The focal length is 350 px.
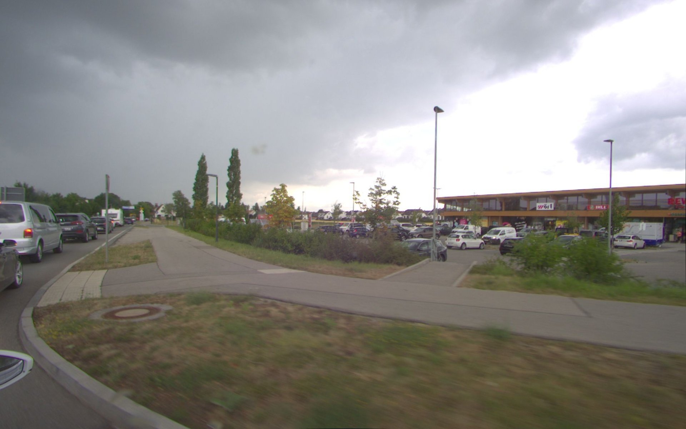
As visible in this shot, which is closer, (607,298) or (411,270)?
(607,298)

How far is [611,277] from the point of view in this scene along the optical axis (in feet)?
31.0

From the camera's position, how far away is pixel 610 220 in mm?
25275

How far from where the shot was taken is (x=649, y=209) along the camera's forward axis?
56.2 m

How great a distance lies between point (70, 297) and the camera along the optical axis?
639 cm

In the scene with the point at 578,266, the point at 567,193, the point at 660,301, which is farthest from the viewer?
the point at 567,193

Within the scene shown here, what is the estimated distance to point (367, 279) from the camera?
8858 millimetres

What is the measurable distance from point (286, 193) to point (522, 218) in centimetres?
5523

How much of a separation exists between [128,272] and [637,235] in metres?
51.5

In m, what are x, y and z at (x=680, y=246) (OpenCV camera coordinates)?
(39.96, 2.95, 41.58)

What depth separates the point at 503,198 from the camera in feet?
258

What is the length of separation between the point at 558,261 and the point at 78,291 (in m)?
13.4

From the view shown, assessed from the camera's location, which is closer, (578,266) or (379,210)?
(578,266)

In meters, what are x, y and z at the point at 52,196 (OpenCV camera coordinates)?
(-58.54, -4.73, 70.64)

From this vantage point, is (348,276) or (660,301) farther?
(348,276)

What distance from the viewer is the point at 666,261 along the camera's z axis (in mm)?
25493

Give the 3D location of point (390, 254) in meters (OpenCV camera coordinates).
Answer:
(1.61, 1.11, 12.07)

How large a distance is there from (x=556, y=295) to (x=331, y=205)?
178 ft

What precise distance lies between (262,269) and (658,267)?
85.2 ft

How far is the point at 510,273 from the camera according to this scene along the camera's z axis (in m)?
9.46

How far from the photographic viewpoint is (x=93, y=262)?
1044 cm

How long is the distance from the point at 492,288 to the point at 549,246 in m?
5.79

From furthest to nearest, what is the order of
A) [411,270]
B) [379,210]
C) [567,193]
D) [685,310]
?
[567,193] → [379,210] → [411,270] → [685,310]
